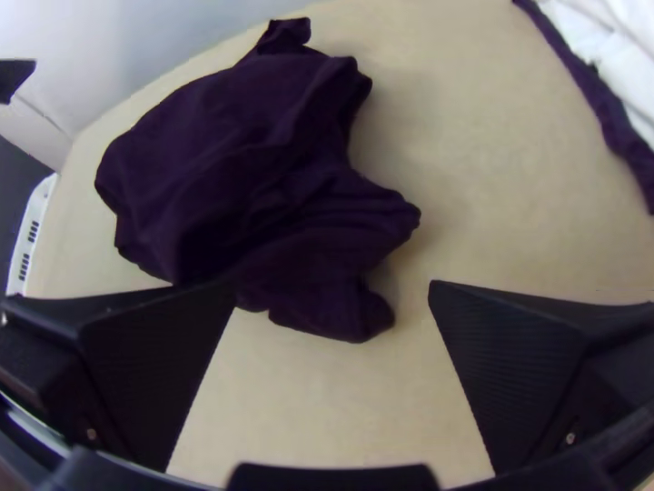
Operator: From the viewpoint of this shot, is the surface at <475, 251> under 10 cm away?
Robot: nope
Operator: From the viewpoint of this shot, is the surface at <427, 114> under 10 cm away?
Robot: nope
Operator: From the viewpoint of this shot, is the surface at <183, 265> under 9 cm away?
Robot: nope
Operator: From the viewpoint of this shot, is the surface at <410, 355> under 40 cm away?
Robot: yep
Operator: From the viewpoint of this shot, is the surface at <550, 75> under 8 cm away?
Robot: nope
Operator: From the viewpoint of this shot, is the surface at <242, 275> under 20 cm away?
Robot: yep
